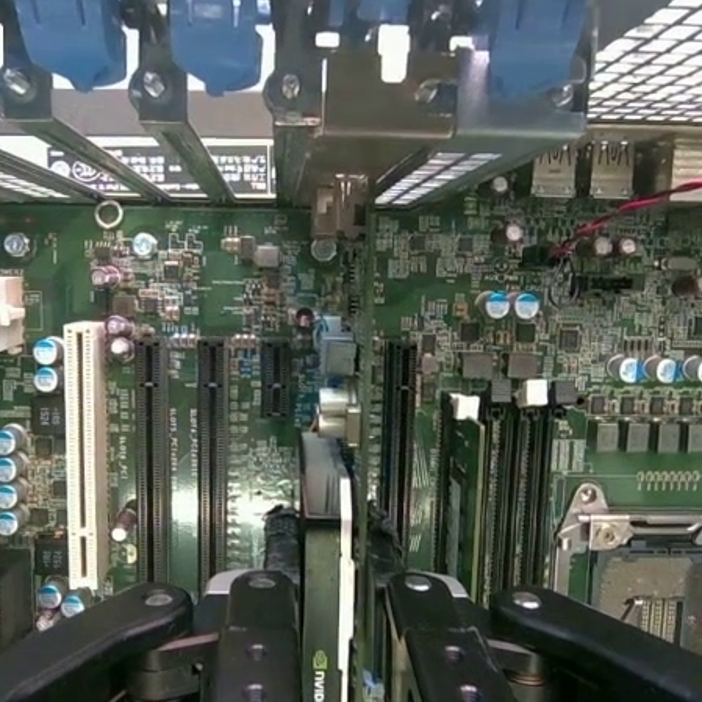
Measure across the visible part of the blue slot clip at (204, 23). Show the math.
Physical size ≈ 1.1 cm
Edge pixels: (169, 23), (257, 23)
Apparent size = 257 − 169 = 88 px
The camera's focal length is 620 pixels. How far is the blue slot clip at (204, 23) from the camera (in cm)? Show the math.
Distance = focal length × physical size / apparent size = 620 × 1.1 / 88 = 7.8 cm
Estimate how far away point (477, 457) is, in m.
0.184
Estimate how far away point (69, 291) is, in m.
0.201
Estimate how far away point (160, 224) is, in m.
0.200
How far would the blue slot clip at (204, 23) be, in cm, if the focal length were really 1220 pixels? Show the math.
Distance = focal length × physical size / apparent size = 1220 × 1.1 / 88 = 15.2 cm
